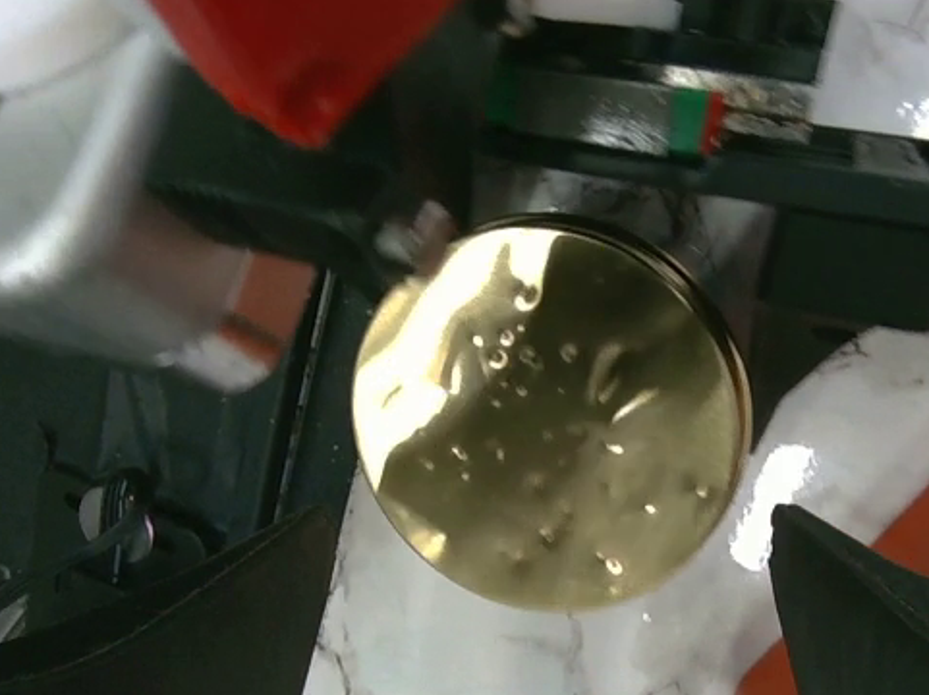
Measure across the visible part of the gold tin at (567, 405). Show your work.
Real span ≈ 8.2 cm
Opposite edges: (402, 538), (703, 296)
Span in the image = √((703 − 402)² + (538 − 296)²) = 386 px
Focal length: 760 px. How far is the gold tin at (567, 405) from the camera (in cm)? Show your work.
Depth = focal length × real span / span in the image = 760 × 8.2 / 386 = 16.1 cm
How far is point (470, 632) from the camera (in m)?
0.254
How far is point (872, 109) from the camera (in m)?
0.181
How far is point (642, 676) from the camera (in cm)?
24.3
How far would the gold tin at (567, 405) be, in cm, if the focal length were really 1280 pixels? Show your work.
Depth = focal length × real span / span in the image = 1280 × 8.2 / 386 = 27.2 cm
